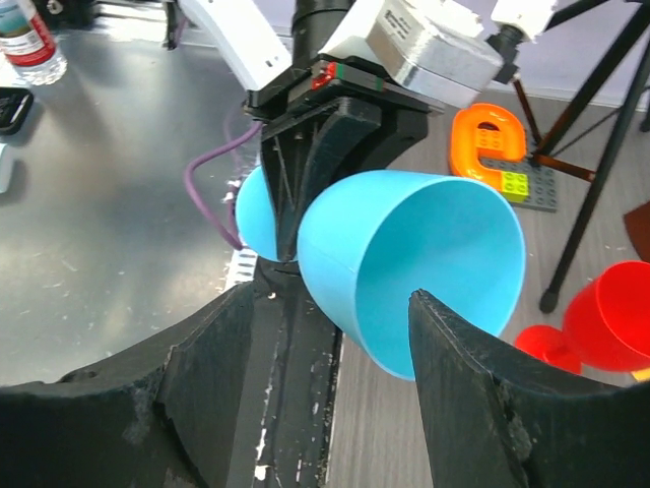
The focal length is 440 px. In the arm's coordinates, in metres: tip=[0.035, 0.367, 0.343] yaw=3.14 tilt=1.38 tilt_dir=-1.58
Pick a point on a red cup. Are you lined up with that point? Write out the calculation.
Red cup: at (634, 327)
Going straight down, the gripper lands at: (314, 421)
Error right in the picture ≈ 0.283 m
Error up in the picture ≈ 0.067 m
Picture right, in the arm's axes = (cos(yaw), sin(yaw)) = (cos(3.14), sin(3.14)) = (-1.000, 0.002)
Picture up, in the arm's axes = (-sin(yaw), cos(yaw)) = (-0.002, -1.000)
Move = error right * picture right + error up * picture up = 0.283 * (-1.000, 0.002) + 0.067 * (-0.002, -1.000) = (-0.283, -0.066) m
Goal = tip + move = (0.035, 0.367) + (-0.283, -0.066) = (-0.248, 0.301) m
Distance to move = sqrt((-0.283)^2 + (-0.066)^2) = 0.291 m
Lined up (within 0.02 m)? 0.291 >= 0.02, so no
